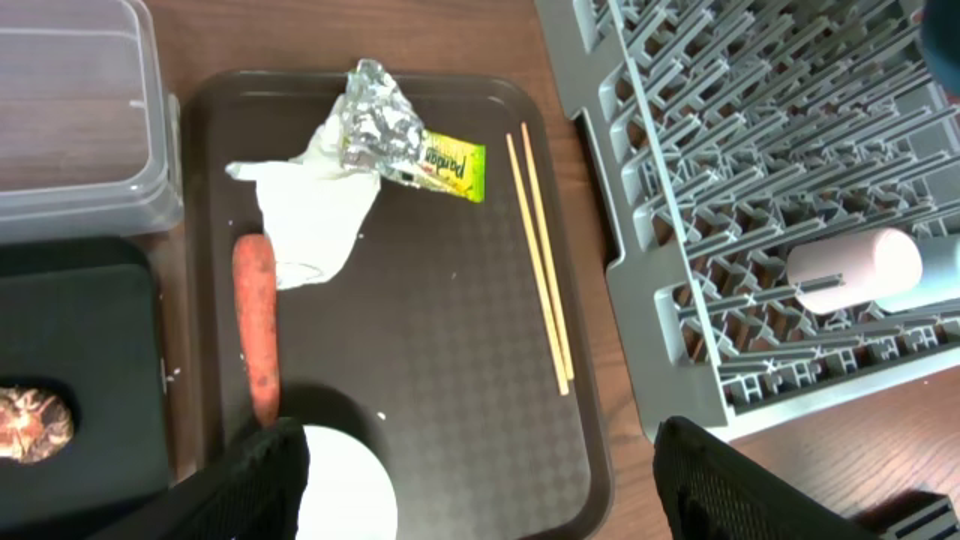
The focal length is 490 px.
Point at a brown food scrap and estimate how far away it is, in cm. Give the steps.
Location: (26, 425)
Opposite edges: (37, 389), (37, 461)
Span in pixels = 461 - 389 = 72 px
True span ~ 4.3 cm
Distance = focal length * true span / span in pixels = 490 * 4.3 / 72 = 29.3 cm
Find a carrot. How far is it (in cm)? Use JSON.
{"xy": [258, 321], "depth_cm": 33.7}
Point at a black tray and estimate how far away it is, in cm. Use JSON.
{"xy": [83, 345], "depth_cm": 32.1}
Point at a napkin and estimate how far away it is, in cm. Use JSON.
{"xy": [317, 218], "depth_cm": 37.6}
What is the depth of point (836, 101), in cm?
55.7
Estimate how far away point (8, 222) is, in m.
0.272
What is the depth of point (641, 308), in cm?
41.6
